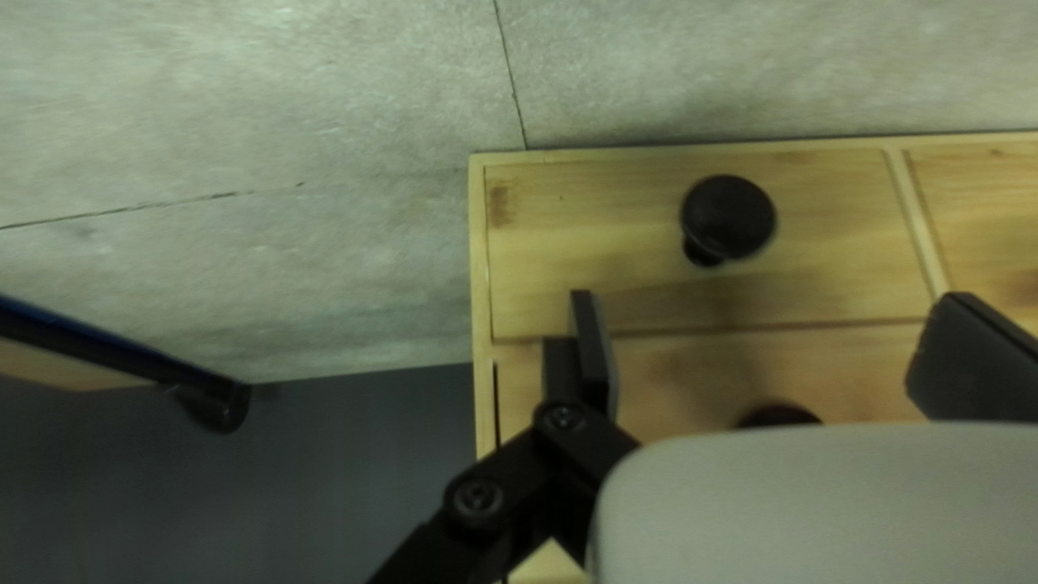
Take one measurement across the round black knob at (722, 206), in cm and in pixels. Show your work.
True size ≈ 2.9 cm
Edges: (714, 175), (737, 260)
Size in pixels = √((737 - 714)² + (260 - 175)²) = 88 px
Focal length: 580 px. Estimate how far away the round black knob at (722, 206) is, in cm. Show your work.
Distance from the camera = focal length · true size / size in pixels = 580 · 2.9 / 88 = 19.1 cm
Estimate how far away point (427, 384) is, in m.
0.54
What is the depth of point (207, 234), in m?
0.27
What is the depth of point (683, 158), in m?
0.21
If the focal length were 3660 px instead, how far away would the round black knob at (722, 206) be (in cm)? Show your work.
Distance from the camera = focal length · true size / size in pixels = 3660 · 2.9 / 88 = 120.6 cm
